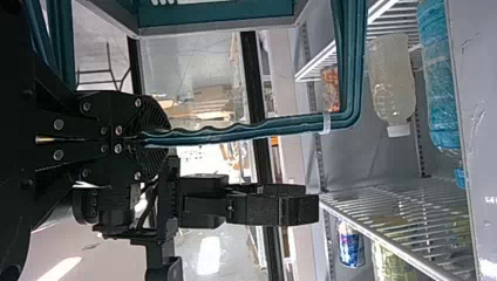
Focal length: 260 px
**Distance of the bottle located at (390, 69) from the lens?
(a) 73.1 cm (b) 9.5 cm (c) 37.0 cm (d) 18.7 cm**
c

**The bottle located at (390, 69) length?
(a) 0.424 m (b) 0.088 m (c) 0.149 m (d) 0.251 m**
c

